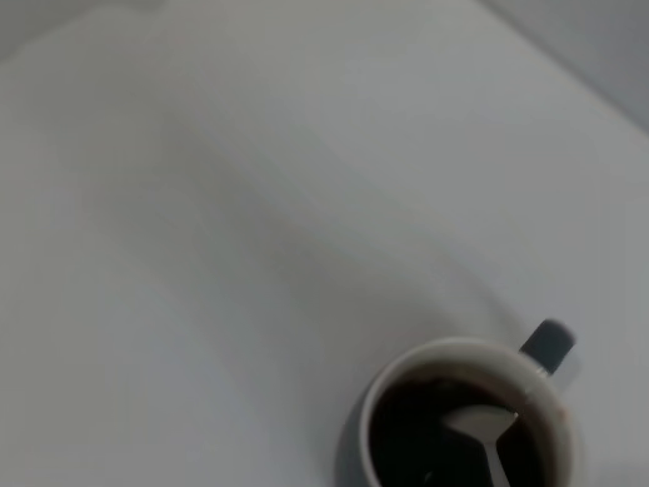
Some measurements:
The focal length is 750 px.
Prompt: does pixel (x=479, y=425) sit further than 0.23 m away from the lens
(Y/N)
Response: Y

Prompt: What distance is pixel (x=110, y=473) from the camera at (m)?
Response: Approx. 0.340 m

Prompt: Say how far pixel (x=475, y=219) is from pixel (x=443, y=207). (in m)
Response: Approx. 0.019 m

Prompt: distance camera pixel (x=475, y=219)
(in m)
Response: Approx. 0.408 m

